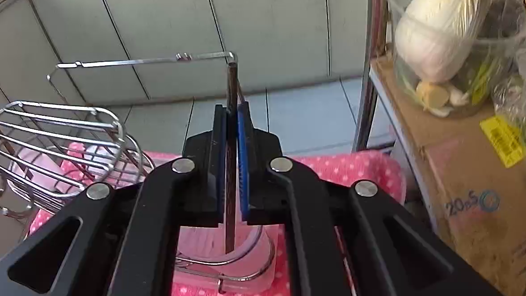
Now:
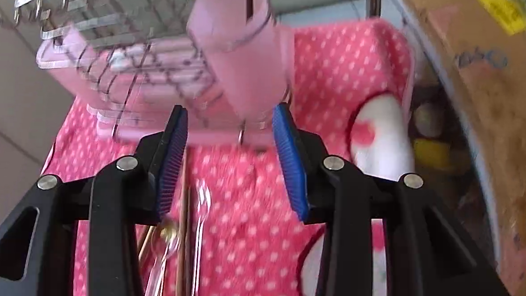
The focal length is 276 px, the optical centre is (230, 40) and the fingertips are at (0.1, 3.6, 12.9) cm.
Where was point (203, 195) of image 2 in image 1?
out of view
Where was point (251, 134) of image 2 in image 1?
[229, 285]
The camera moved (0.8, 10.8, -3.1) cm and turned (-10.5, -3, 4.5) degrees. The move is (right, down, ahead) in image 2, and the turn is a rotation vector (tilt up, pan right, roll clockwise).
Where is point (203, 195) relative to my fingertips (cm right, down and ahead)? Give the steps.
In image 1: out of view, so can't triangulate
Depth ≈ 26.4 cm
Right of the camera ≈ -2.9 cm
Down from the camera ≈ 16.7 cm
From the fingertips = (right, down, depth) − fingertips = (-2.9, 16.7, 26.4) − (0.1, 3.6, 12.9) = (-3.0, 13.1, 13.5) cm
Between the fingers? no
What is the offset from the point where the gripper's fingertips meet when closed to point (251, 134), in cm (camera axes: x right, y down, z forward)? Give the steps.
In image 1: (229, 285)
Lens distortion: too large to triangulate
Depth ≈ 26.4 cm
Right of the camera ≈ 2.1 cm
Down from the camera ≈ 9.4 cm
From the fingertips = (right, down, depth) − fingertips = (2.1, 9.4, 26.4) − (0.1, 3.6, 12.9) = (2.0, 5.8, 13.5) cm
Between the fingers? no
